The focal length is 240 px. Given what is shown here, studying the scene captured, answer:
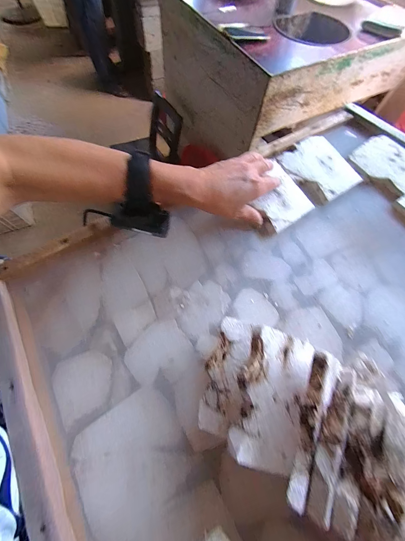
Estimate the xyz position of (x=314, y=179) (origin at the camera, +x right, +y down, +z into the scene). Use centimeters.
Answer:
(18.0, -14.9, 37.2)

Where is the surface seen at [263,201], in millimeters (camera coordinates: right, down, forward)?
(91, -106, 348)

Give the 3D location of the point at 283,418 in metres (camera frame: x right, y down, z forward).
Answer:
(0.074, 0.133, 0.244)

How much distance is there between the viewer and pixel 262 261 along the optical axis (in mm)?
376

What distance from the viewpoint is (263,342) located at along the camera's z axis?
0.25m

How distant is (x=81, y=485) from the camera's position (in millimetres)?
261

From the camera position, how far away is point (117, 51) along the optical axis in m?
1.93

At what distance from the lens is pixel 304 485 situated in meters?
0.20

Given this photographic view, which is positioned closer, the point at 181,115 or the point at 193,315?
the point at 193,315

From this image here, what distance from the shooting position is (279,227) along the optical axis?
34.1 centimetres

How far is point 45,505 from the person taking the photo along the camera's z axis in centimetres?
21.9

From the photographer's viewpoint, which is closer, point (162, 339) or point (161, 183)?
point (161, 183)

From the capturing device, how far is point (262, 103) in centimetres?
67.3

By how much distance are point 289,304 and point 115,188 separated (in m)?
0.28

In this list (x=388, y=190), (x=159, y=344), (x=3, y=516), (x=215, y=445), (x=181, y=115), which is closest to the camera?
(x=3, y=516)

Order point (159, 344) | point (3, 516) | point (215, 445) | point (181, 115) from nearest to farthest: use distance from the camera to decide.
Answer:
point (3, 516) → point (215, 445) → point (159, 344) → point (181, 115)

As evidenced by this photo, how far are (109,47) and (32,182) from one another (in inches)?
105.35

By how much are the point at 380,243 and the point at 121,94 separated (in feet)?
7.65

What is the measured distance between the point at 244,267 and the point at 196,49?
97.9 cm

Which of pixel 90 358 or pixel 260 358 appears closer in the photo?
pixel 260 358

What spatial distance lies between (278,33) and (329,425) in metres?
1.09

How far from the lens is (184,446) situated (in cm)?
28.8

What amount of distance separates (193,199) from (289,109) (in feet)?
2.42
